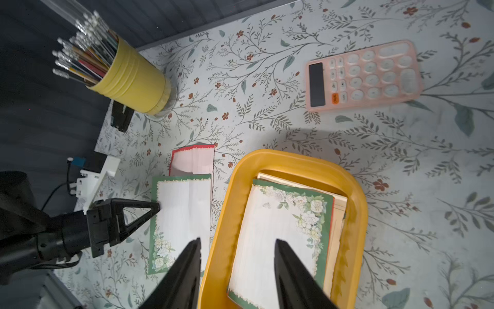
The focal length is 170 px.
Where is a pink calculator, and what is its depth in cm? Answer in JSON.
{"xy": [373, 76], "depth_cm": 25.0}
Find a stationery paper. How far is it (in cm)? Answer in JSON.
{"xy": [181, 223], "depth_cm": 35.3}
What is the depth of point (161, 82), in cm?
40.5
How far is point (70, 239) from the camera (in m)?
0.243
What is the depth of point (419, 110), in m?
0.229
